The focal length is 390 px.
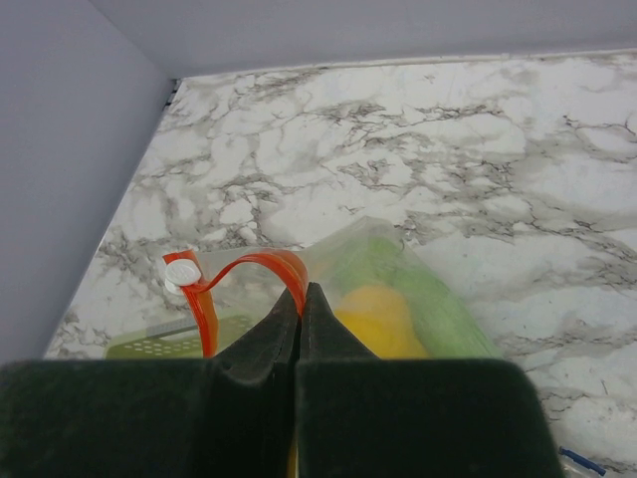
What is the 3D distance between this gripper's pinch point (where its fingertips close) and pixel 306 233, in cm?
34.3

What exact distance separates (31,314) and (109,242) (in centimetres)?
17.4

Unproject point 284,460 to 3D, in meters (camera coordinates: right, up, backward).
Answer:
(-0.007, -0.040, -0.070)

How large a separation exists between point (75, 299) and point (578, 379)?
2.292 feet

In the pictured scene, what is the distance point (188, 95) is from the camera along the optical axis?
0.719m

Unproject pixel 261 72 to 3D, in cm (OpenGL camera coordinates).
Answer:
(-10.0, 28.4, -65.3)

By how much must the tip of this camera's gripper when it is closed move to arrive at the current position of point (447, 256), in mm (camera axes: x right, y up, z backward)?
(137, 4, -255)

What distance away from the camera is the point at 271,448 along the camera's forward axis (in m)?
0.062

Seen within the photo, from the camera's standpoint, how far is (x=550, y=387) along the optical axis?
0.326 metres

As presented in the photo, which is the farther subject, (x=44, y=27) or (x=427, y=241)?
(x=44, y=27)

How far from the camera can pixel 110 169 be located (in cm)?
71.7

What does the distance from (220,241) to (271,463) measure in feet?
1.642

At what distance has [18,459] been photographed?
2.9 centimetres

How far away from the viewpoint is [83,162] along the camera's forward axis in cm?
67.3

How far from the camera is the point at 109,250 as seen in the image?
64.6 cm

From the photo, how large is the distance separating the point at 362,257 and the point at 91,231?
539 mm

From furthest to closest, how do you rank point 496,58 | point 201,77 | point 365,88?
point 201,77 > point 365,88 > point 496,58

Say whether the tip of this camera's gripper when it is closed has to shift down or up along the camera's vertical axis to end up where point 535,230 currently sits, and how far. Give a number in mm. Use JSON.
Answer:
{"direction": "up", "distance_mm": 30}

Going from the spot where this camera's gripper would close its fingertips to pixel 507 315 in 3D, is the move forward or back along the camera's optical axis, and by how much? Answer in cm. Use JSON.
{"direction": "forward", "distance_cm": 21.2}

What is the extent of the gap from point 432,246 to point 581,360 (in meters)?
0.166

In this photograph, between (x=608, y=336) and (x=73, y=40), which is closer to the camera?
(x=608, y=336)

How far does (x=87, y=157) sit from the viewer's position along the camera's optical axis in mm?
679

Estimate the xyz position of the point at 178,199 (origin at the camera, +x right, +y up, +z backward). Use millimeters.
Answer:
(-226, 66, -619)

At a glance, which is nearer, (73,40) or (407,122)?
(407,122)

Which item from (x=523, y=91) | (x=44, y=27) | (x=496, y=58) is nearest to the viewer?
(x=523, y=91)

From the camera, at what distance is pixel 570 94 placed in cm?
41.4

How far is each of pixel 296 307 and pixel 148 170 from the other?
25.76 inches
